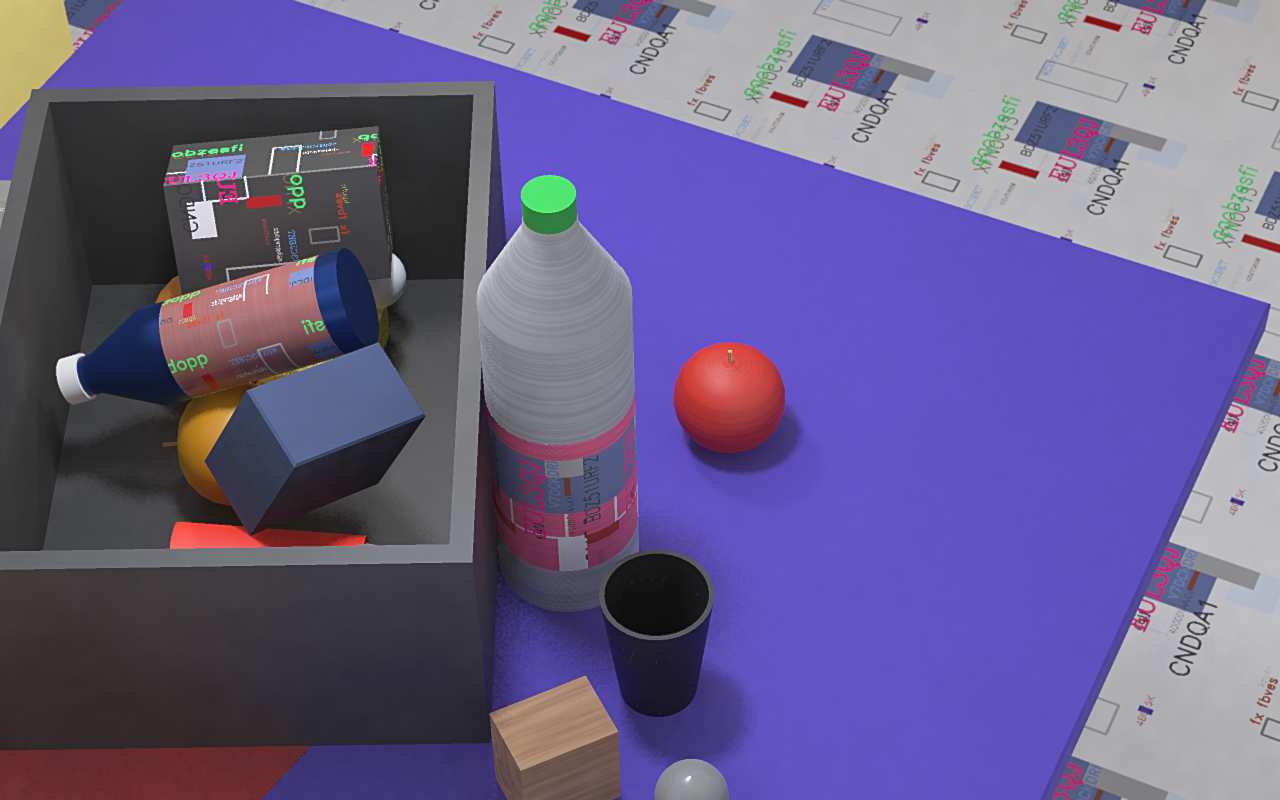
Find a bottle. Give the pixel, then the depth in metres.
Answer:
(559, 403), 1.497 metres

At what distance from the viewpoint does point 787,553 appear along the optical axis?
166.5 cm

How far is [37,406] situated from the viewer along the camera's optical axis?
1.664 meters

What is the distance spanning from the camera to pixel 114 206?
177.7 centimetres

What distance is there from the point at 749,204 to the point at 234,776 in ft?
1.896

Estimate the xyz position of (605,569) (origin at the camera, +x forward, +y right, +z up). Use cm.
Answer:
(161.8, -2.1, -10.3)

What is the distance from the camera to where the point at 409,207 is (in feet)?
5.840

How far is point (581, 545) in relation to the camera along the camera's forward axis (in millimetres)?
1591

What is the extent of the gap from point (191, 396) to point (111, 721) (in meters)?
0.213

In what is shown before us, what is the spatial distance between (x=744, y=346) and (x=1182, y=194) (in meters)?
1.597

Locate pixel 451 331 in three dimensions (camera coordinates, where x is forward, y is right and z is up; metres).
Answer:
(1.796, -0.128, 0.046)

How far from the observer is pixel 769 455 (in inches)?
67.75

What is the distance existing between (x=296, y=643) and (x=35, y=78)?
0.859 meters

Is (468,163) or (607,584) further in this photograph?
(468,163)

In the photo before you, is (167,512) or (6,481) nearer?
(6,481)

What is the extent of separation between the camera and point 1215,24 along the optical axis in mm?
3386

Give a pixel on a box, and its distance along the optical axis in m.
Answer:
[277, 204], 1.666 m

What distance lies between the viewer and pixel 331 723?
1.555 m

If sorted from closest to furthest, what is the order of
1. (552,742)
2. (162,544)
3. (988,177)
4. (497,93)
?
(552,742), (162,544), (497,93), (988,177)
